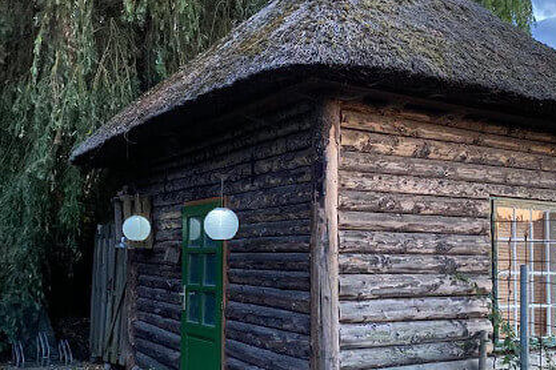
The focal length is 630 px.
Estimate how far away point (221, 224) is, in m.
5.543
